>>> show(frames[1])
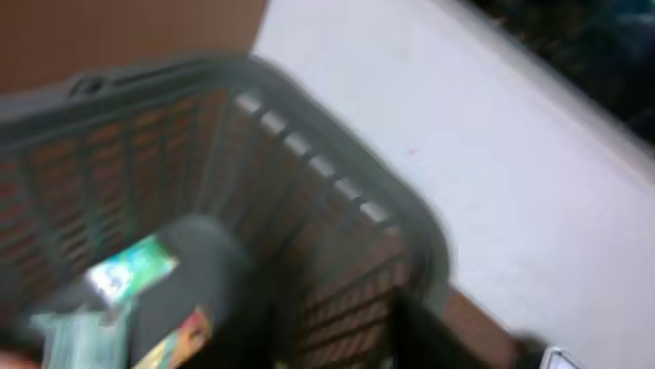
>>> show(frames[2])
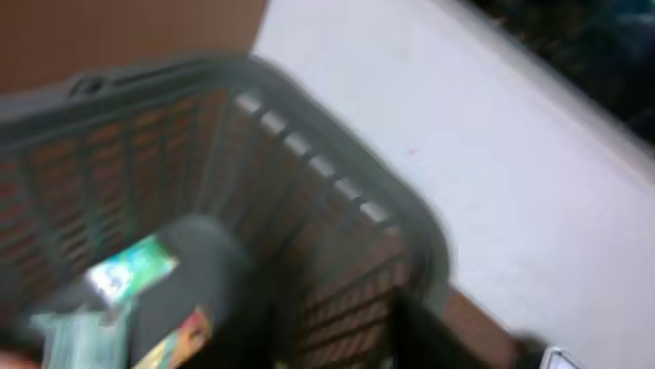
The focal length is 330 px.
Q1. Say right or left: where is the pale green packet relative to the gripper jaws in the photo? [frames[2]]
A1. left

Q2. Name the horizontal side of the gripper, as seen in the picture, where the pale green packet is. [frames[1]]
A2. left

